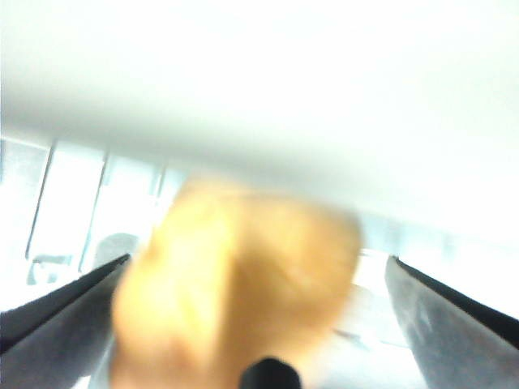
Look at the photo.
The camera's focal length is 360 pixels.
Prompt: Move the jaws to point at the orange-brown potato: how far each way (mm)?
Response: It needs 8 mm left and 16 mm up.

